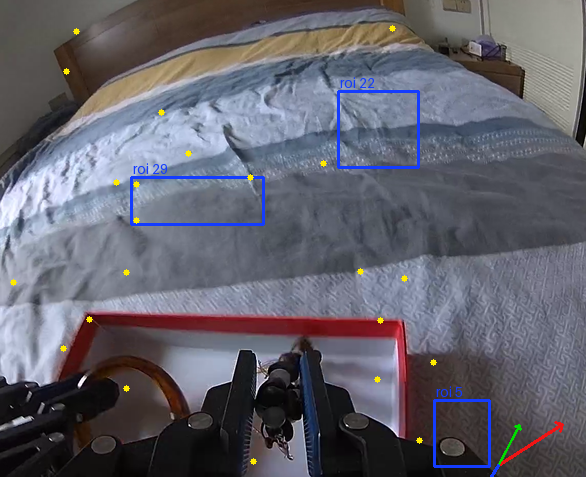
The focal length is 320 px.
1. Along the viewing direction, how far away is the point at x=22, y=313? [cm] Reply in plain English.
The distance from the camera to the point at x=22, y=313 comes out to 25.1 cm.
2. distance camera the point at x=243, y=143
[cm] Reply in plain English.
From the viewpoint of this photo, the point at x=243, y=143 is 43.2 cm away.
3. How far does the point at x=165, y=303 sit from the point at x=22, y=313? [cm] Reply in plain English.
Going straight from the point at x=22, y=313 to the point at x=165, y=303 covers 20.7 cm.
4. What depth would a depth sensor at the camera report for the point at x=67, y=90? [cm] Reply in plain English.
The camera is separated from the point at x=67, y=90 by 143.5 cm.
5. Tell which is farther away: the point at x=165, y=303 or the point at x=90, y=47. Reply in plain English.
Of the point at x=165, y=303 and the point at x=90, y=47, the camera is farther from the point at x=90, y=47.
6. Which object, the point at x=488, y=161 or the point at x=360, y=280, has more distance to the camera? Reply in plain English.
Between the point at x=360, y=280 and the point at x=488, y=161, the one that lies farther from the camera is the point at x=488, y=161.
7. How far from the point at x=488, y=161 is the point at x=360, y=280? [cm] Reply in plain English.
The distance separating the point at x=360, y=280 and the point at x=488, y=161 is roughly 23.1 cm.
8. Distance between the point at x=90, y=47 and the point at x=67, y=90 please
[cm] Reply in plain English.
The estimated distance from the point at x=67, y=90 to the point at x=90, y=47 is 35.8 cm.
